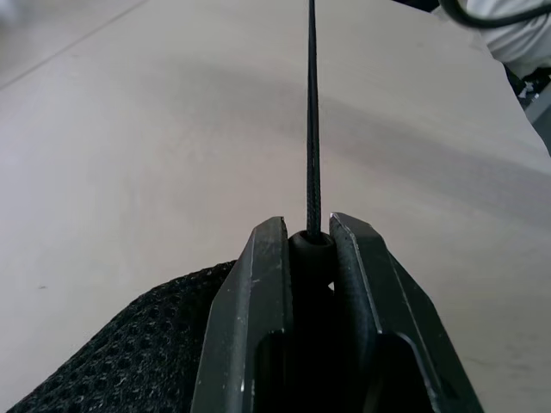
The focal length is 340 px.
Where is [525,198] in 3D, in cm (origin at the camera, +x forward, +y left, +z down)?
(22.4, -16.7, -0.6)

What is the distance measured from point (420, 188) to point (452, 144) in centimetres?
6.7

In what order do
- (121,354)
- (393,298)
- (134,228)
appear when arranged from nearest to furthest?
(393,298)
(121,354)
(134,228)

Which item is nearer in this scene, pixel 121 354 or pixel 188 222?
pixel 121 354

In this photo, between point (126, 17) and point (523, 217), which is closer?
point (523, 217)

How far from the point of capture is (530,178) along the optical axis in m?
0.241

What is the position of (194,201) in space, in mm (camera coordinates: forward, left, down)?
(175, 42, -3)

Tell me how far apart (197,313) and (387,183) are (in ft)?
0.527

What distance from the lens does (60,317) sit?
12.5 centimetres

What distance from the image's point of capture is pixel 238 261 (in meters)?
0.078

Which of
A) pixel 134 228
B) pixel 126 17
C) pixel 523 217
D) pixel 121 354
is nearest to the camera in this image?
pixel 121 354

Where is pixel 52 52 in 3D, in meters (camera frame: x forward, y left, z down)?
(0.241, 0.162, -0.112)

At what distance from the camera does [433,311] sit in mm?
62

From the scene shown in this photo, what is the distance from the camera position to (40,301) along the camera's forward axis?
127 mm

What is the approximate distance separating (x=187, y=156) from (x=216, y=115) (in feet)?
0.148

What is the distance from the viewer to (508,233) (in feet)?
0.653

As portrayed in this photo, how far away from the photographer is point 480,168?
0.240m

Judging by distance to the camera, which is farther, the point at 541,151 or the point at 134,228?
the point at 541,151

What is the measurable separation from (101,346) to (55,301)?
2.27 inches

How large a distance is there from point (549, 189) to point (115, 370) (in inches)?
11.11

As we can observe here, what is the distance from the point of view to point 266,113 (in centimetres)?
23.8

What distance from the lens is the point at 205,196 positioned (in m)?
0.179
